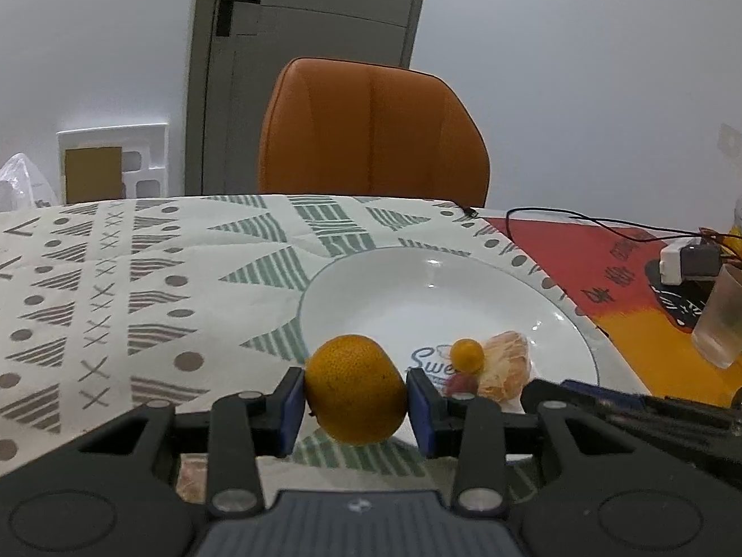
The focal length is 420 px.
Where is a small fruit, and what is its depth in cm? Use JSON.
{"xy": [354, 386], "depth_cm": 13.2}
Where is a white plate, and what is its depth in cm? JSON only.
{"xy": [413, 299], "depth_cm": 32.7}
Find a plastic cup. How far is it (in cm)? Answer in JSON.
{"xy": [716, 325], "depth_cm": 35.7}
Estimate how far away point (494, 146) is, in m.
1.21
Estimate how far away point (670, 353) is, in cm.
35.5
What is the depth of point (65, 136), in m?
1.24
